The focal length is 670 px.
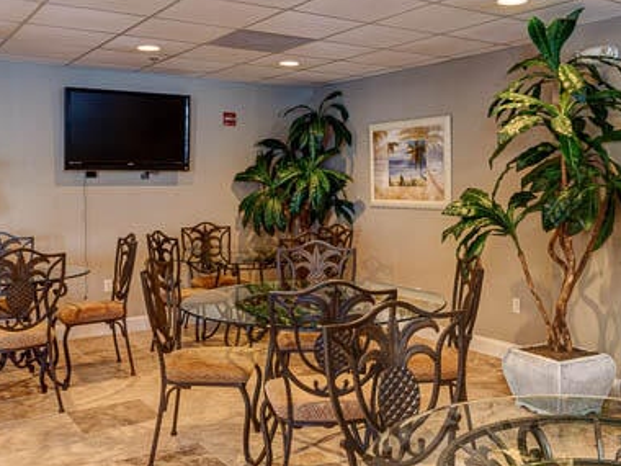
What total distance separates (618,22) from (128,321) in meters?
4.90

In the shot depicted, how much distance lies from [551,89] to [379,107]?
203 centimetres

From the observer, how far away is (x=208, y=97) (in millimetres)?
6829

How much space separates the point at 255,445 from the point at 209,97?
408cm

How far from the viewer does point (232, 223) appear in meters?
7.09

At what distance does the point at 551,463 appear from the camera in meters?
2.20

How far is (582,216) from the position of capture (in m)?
3.74

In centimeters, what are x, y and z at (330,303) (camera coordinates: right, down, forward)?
(9, 29, 285)

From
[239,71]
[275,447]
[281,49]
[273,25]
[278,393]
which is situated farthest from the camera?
[239,71]

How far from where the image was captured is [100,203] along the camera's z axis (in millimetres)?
6351

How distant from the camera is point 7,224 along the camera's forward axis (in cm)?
594

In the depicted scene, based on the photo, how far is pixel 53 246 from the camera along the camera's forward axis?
6.14 metres

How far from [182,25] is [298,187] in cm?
236

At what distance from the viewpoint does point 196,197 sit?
685 cm

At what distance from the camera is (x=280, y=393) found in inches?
119

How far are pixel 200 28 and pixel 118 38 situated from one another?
0.72 meters

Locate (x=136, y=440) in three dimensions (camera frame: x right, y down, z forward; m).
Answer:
(-0.95, 1.14, 3.84)

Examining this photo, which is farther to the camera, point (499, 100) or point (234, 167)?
point (234, 167)

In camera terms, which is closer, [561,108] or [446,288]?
[561,108]

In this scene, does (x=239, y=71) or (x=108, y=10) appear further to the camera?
(x=239, y=71)

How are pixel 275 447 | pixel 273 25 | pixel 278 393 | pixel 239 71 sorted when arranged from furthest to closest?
pixel 239 71, pixel 273 25, pixel 275 447, pixel 278 393

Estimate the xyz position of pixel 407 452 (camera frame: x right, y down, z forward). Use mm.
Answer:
(318, 708, 2210)

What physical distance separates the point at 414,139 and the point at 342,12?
2.19 metres
